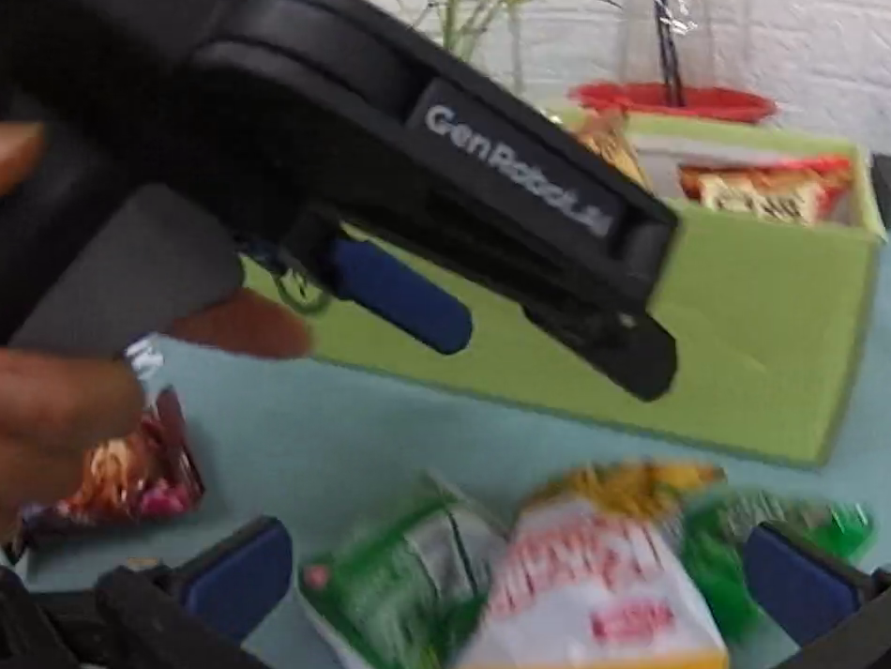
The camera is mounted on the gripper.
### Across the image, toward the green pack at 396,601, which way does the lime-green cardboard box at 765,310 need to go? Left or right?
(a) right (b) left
b

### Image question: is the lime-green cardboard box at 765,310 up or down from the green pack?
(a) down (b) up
b

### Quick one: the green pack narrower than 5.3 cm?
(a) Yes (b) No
a

